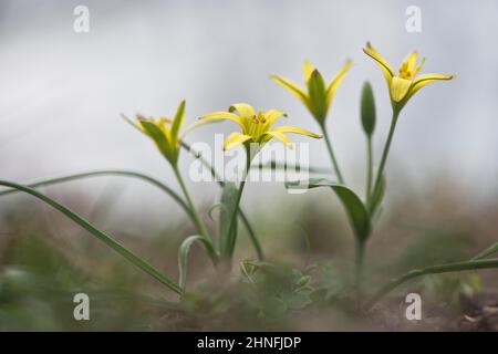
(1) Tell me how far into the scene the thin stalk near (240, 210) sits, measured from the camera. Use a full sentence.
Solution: The range from the camera to the thin stalk near (240, 210) is 20.9 centimetres.
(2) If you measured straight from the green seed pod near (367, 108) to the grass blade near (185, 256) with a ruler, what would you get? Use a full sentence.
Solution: The real-world distance between the green seed pod near (367, 108) and the grass blade near (185, 256) is approximately 6.4 centimetres.
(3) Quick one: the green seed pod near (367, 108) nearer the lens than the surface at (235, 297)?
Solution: Nope
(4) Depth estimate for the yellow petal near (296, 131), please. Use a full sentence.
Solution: Along the camera's viewing axis, the yellow petal near (296, 131) is 18.2 centimetres out.
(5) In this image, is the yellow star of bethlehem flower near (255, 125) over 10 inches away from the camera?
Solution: Nope
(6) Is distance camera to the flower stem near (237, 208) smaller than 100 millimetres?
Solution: Nope
